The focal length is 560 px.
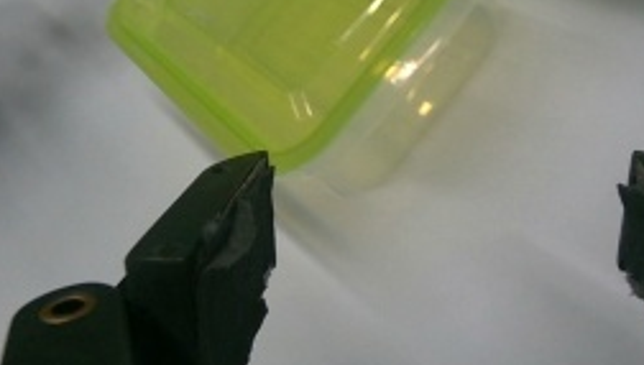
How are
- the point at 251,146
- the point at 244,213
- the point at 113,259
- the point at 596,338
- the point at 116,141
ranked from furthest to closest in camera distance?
the point at 116,141
the point at 113,259
the point at 251,146
the point at 596,338
the point at 244,213

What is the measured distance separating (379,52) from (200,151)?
12.6cm

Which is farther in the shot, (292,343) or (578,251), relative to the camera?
(292,343)

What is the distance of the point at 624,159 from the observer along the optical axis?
0.501 feet

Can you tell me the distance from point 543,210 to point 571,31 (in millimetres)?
65

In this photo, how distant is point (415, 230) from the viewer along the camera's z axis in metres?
0.182

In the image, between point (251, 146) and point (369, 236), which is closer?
point (251, 146)

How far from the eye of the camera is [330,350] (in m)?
0.182

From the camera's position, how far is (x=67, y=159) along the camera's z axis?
0.307 metres

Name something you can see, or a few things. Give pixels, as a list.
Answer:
- container (307,6)

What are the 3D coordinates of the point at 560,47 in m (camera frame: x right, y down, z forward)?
(0.081, -0.046, 0.178)

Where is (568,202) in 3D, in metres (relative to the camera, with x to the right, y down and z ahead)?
(0.073, 0.006, 0.157)

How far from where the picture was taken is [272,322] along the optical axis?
0.199 metres

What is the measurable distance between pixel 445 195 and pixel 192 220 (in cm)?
11.7

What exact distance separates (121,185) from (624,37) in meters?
0.224

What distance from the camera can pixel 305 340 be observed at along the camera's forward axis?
0.189 metres

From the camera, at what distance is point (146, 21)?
0.232m

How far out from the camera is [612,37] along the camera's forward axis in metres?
0.169
